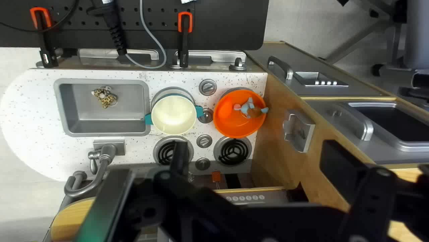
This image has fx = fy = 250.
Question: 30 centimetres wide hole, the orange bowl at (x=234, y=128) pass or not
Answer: yes

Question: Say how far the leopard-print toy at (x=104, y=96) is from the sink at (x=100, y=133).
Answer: 116 millimetres

